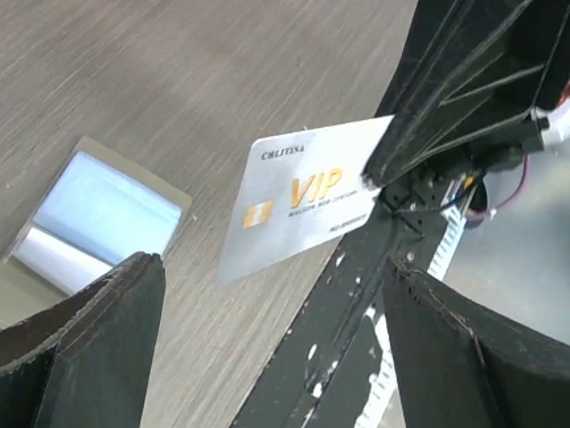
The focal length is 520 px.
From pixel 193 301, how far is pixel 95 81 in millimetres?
202

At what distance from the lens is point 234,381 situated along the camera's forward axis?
43.4cm

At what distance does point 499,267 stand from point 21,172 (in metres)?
0.530

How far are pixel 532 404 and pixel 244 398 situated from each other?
400mm

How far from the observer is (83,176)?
397mm

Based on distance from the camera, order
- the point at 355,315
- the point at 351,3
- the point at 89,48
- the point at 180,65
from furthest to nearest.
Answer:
the point at 351,3
the point at 355,315
the point at 180,65
the point at 89,48

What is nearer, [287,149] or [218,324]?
[287,149]

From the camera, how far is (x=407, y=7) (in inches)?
26.30

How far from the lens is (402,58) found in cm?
18.7

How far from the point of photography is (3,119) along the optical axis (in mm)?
388

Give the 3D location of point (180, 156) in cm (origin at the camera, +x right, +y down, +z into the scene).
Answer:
(-9.2, -5.1, 45.5)

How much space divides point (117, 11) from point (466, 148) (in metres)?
0.368

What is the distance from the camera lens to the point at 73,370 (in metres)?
0.085

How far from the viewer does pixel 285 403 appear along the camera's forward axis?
1.482ft

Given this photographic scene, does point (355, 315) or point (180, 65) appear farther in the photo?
point (355, 315)

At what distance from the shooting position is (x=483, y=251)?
0.628m

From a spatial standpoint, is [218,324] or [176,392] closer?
[176,392]

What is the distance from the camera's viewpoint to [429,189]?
59.1 cm

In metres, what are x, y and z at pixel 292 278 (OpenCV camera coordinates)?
(0.007, 0.059, 0.486)

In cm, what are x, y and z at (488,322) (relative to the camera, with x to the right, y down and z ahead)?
(3.5, 1.9, 9.1)

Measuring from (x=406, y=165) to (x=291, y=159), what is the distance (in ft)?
0.200

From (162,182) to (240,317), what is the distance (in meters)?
0.133

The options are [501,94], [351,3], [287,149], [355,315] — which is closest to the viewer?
[287,149]
